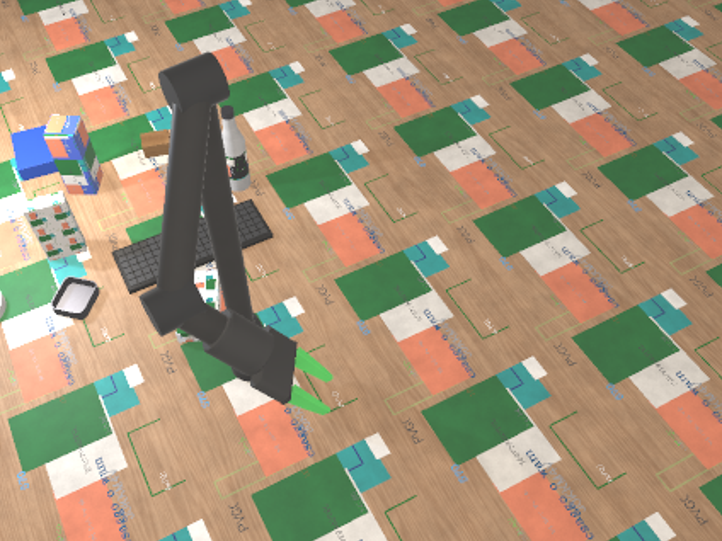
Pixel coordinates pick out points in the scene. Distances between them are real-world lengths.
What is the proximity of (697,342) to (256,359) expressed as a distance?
3.379ft

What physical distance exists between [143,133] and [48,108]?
0.34 metres

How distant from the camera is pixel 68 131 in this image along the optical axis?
5.265ft

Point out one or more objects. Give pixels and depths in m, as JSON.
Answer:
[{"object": "bottle", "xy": [235, 152], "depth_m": 1.663}, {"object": "tray", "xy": [75, 298], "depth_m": 1.551}, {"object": "box", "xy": [74, 153], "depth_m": 1.637}]

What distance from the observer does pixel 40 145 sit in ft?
5.89

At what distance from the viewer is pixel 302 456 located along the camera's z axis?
4.407ft

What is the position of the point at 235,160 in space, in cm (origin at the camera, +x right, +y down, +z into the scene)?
(-29.9, -26.0, 168.3)

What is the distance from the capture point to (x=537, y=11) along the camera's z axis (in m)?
2.24

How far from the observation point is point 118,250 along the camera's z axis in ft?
5.32

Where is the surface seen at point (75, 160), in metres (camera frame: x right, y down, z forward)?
(-0.676, -0.260, 1.654)

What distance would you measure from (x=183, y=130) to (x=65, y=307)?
0.83 metres

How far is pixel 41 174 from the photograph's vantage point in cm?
177.7

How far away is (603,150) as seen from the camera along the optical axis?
1.88 m

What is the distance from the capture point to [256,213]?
1699 mm
